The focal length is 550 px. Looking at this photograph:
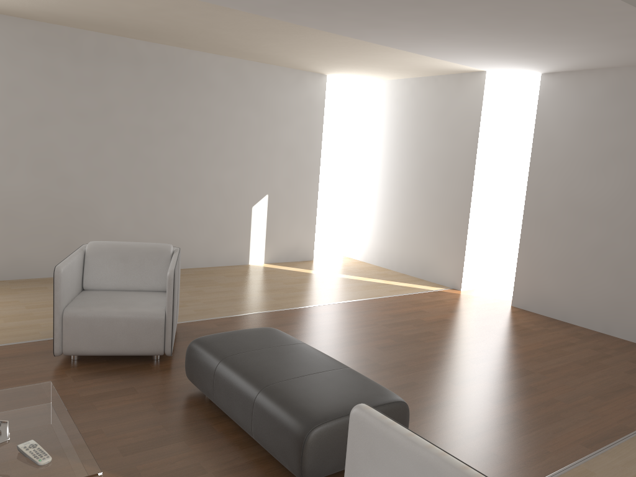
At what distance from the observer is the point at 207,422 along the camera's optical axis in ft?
9.93

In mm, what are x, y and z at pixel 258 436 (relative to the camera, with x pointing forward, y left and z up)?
(2685, 292, -967)

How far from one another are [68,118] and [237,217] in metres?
2.29

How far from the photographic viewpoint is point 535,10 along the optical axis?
354cm

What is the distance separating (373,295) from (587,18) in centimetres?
344

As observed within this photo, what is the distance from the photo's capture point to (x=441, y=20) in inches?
155

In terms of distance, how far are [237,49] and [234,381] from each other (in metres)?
4.38

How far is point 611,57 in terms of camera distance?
474 cm

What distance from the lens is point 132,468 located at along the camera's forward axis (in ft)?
8.34

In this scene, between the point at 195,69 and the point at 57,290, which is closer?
the point at 57,290

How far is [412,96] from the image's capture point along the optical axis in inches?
285

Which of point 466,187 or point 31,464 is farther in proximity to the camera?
point 466,187

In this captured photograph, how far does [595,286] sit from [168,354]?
160 inches

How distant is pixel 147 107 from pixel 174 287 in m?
3.19

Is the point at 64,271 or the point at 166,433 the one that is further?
the point at 64,271

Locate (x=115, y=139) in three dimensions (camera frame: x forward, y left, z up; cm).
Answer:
(604, 222, 109)

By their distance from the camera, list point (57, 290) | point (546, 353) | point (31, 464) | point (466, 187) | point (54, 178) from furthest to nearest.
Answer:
point (466, 187), point (54, 178), point (546, 353), point (57, 290), point (31, 464)

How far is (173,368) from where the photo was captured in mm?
3714

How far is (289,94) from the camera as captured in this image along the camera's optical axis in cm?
725

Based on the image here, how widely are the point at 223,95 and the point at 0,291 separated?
3259 mm

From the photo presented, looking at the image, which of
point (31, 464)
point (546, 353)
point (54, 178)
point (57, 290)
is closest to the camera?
point (31, 464)

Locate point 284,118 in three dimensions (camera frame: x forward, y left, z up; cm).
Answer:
(726, 45, 158)

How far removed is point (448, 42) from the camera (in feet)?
15.2
